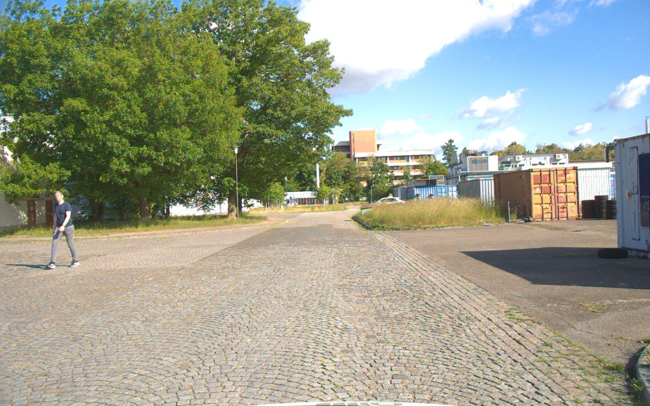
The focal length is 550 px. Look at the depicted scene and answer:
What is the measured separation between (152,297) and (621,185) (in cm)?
1057

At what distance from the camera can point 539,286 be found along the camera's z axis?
9.02 metres

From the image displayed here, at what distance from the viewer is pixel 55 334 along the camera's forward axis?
6.67 m

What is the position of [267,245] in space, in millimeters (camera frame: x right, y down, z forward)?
(-2292, 1584, 19854)

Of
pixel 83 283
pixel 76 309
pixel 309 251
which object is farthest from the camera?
pixel 309 251

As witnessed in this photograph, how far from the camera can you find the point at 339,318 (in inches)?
285

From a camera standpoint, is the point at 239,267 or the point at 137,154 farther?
the point at 137,154

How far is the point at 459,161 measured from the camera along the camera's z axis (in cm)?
6701

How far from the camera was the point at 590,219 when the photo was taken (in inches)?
1074

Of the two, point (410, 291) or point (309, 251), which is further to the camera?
point (309, 251)

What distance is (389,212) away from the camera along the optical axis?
1164 inches

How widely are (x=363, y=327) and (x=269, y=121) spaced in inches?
1637

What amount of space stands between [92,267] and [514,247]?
11567mm

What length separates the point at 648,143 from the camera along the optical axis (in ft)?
38.3

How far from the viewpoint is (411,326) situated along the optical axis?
6.64 meters

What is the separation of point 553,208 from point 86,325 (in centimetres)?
2513

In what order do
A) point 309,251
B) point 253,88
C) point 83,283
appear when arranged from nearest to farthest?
point 83,283 < point 309,251 < point 253,88

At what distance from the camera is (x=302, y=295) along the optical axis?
8.98 m

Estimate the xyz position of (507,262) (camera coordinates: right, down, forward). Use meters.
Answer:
(4.00, 1.35, 12.33)

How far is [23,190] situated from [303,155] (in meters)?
22.3

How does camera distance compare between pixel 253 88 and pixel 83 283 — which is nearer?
pixel 83 283

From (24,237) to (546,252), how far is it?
87.7 ft

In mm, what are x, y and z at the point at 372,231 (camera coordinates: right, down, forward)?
(2175, 1549, 28107)
